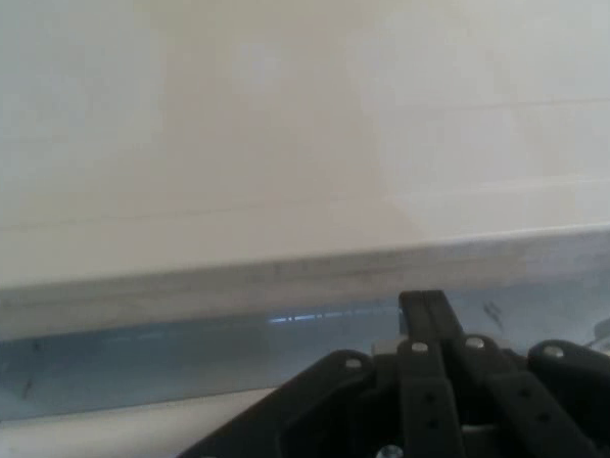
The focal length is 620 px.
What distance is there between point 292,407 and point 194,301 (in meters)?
0.11

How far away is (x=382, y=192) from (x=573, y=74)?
96 mm

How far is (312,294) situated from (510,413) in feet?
0.41

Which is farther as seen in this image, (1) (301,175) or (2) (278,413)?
(1) (301,175)

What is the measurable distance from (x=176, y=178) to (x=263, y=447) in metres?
0.13

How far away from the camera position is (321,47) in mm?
245

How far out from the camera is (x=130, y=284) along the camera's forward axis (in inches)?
8.12

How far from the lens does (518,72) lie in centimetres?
24.4

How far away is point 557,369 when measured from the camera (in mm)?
132

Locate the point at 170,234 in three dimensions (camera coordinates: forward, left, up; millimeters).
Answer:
(208, 45, -2)

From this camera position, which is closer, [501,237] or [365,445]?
[365,445]

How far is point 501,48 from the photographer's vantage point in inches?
9.81

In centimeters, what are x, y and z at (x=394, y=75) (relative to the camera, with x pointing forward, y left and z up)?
(24.1, -3.5, 6.0)

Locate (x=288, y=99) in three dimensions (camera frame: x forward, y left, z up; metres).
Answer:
(0.233, 0.006, 0.049)

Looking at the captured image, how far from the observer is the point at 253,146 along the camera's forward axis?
0.734 feet

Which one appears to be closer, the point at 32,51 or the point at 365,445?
the point at 365,445

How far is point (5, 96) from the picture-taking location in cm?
22.7

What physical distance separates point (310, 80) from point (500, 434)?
16.1cm

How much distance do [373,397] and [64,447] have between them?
4.33 inches

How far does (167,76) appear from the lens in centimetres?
23.5

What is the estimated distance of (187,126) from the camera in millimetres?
226
